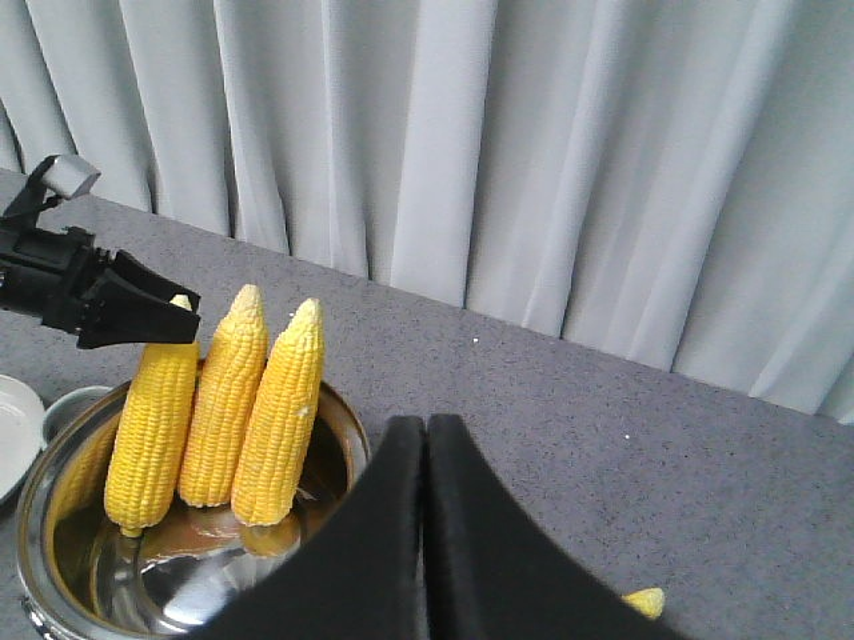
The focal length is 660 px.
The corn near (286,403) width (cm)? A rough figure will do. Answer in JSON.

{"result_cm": 4}

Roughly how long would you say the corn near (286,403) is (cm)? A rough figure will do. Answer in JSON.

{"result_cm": 18}

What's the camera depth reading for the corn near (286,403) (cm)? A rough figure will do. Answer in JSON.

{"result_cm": 49}

